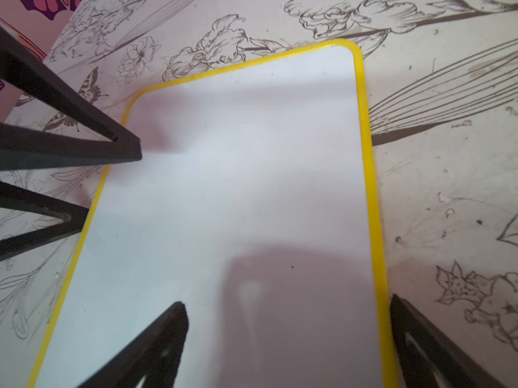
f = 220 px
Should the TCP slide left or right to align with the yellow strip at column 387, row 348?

right

